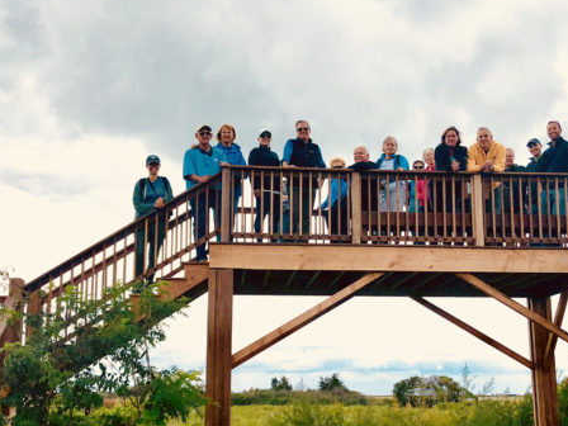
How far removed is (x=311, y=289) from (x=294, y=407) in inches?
72.7

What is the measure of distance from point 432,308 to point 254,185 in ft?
11.5

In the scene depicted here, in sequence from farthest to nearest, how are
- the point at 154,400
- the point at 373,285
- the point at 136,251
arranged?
the point at 373,285 > the point at 136,251 > the point at 154,400

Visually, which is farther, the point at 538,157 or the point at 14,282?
the point at 538,157

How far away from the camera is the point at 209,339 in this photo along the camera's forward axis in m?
9.10

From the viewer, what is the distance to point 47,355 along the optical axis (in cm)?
774

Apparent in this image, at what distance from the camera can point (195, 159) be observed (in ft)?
33.7

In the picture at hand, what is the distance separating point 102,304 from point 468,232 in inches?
193

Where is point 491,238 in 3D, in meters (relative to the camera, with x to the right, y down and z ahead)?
(2.77, 0.35, 10.01)

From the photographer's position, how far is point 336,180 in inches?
393

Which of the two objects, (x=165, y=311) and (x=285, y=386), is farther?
(x=285, y=386)

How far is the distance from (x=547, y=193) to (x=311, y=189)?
3.26 meters

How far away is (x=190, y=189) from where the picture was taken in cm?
961

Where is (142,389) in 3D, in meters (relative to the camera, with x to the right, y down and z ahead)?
(-1.49, 1.87, 8.01)

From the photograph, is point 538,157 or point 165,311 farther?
point 538,157

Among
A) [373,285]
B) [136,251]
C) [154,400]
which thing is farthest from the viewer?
[373,285]

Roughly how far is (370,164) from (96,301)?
389 cm

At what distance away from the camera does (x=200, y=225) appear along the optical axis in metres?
9.75

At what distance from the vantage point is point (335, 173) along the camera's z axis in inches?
385

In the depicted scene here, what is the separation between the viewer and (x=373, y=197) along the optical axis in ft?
32.9

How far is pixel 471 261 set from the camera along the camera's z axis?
9.82 meters

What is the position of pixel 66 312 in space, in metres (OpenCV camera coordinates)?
(-2.37, 1.09, 8.39)

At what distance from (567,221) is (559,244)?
1.08 ft
